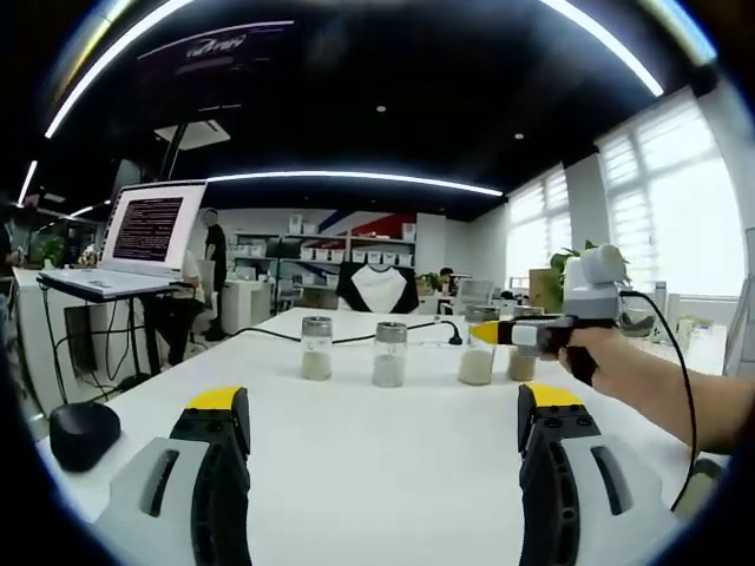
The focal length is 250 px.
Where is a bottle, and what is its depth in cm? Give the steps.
Pixel: (389, 370)
Opposite edges: (375, 353), (406, 355)
Apparent size = √((406 − 375)² + (355 − 353)²) = 31 px
Real size ≈ 4.3 cm
Depth = focal length × real size / apparent size = 250 × 4.3 / 31 = 34.7 cm
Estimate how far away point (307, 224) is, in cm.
497.0
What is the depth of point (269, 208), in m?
4.910
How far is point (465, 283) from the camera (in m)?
2.576
